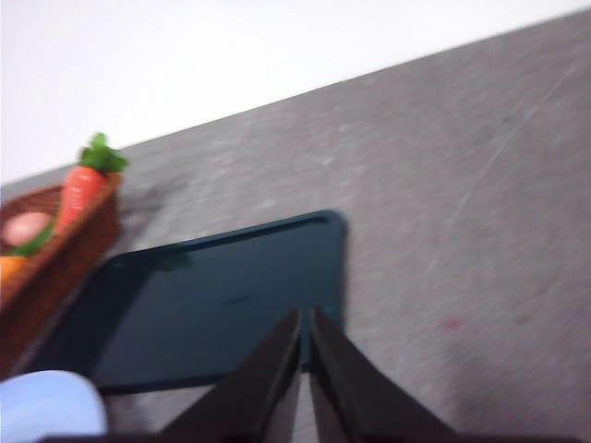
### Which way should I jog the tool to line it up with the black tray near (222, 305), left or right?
left

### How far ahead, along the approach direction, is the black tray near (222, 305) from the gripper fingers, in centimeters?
18

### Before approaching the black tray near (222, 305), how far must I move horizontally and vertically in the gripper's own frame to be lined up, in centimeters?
left: 6, down: 11

